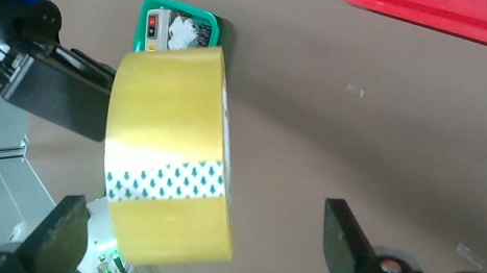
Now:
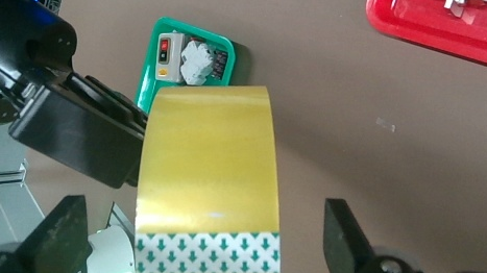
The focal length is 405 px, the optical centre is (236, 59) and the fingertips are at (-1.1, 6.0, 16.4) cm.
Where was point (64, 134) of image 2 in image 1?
[49, 95]
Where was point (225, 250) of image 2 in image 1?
[179, 177]
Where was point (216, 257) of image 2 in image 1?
[171, 184]
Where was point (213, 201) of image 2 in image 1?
[168, 139]
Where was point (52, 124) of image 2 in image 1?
[38, 87]
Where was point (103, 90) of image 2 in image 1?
[86, 60]
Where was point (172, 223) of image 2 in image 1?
[135, 158]
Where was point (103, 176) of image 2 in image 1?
[86, 130]
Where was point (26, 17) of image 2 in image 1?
out of view
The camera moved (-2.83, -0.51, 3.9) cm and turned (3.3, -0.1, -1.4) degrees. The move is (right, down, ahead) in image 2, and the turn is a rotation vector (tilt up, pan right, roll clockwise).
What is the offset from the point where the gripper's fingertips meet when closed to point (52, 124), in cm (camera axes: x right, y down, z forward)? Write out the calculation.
Match in image 1: (38, 87)
Lens distortion: small
Corrected for the turn = (38, 87) rotated by (-3.3, 0.1, 1.4) degrees = (37, 106)
Parallax in y = 106 - 124 = -18 px
Pixels from centre = 106 - 59 = 47 px
Depth = (focal length · move down - pixels from centre · move ahead) / parallax = (405 · (-0.51) - 47 · 3.9) / (-18) = (-206.55 - 183.3) / (-18) = -389.85 / (-18) = 21.7 cm
Right of the camera = (x - centre x) · depth / focal length = (52 - 236) · 21.7 / 405 = -9.9 cm
Down from the camera = (y - centre y) · depth / focal length = (124 - 59) · 21.7 / 405 = 3.5 cm
From the fingertips = (right, down, depth) - fingertips = (-9.9, 3.5, 21.7) - (-1.1, 6.0, 16.4) = (-8.8, -2.5, 5.3) cm
Would the fingertips close on that exact spot? no
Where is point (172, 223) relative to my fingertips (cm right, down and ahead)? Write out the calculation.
Match in image 1: (135, 158)
Lens distortion: small
Corrected for the turn = (135, 158) rotated by (-3.3, 0.1, 1.4) degrees = (131, 181)
Parallax in y = 181 - 223 = -42 px
Pixels from centre = 181 - 59 = 122 px
Depth = (focal length · move down - pixels from centre · move ahead) / parallax = (405 · (-0.51) - 122 · 3.9) / (-42) = (-206.55 - 475.8) / (-42) = -682.35 / (-42) = 16.2 cm
Right of the camera = (x - centre x) · depth / focal length = (172 - 236) · 16.2 / 405 = -2.6 cm
Down from the camera = (y - centre y) · depth / focal length = (223 - 59) · 16.2 / 405 = 6.6 cm
From the fingertips = (right, down, depth) - fingertips = (-2.6, 6.6, 16.2) - (-1.1, 6.0, 16.4) = (-1.5, 0.6, -0.2) cm
Would the fingertips close on that exact spot? yes
